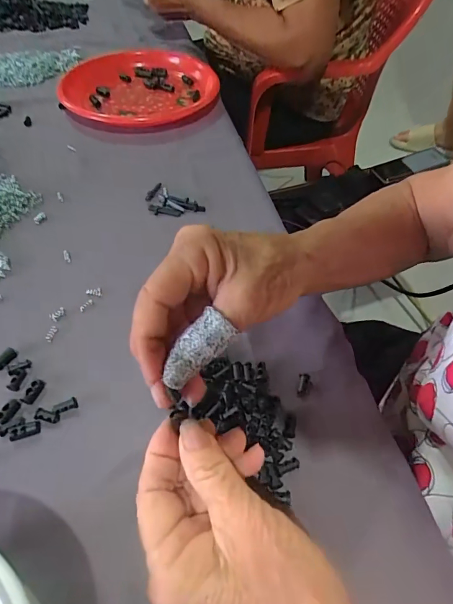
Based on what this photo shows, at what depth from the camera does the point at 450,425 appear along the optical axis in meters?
0.251

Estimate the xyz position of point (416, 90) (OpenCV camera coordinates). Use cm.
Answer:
(65.5, -73.2, 136.7)

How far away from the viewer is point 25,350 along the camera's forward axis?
0.321m

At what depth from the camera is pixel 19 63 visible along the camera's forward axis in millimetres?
615

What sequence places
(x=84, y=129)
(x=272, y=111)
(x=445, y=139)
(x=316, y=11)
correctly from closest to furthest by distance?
(x=84, y=129) → (x=316, y=11) → (x=272, y=111) → (x=445, y=139)

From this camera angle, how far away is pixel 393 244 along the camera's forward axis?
31.8 centimetres

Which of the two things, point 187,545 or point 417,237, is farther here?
point 417,237

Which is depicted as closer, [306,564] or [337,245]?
[306,564]

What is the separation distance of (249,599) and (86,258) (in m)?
0.320

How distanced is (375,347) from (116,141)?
1.352 ft

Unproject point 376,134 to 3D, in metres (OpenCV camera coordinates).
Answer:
(0.560, -0.623, 1.474)

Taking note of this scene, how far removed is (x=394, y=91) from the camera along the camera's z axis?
1.319 metres

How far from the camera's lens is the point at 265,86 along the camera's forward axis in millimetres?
669

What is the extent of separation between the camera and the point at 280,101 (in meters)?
0.713

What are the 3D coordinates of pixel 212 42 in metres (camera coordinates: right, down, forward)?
(-0.027, -0.502, 0.765)

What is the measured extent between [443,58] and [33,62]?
1294 mm

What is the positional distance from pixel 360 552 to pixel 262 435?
0.294 ft

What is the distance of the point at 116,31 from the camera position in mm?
750

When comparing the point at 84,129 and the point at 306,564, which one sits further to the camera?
the point at 84,129

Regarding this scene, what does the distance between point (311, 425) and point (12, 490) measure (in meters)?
0.204

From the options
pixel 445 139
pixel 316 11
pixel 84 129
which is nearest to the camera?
pixel 84 129

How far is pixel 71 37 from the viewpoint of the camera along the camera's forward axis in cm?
70.2

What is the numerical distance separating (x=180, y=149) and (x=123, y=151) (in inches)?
2.83
